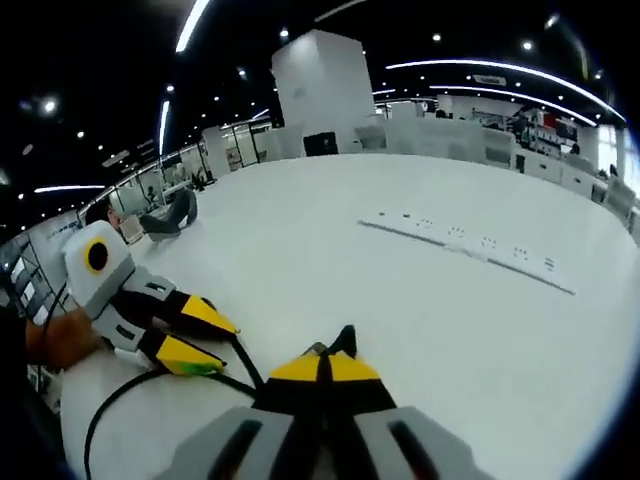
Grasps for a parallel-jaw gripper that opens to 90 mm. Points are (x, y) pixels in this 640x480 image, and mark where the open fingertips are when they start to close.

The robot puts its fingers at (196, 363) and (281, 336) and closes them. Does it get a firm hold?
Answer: No

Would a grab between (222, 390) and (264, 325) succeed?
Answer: No

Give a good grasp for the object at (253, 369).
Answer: [[241, 326], [249, 394]]

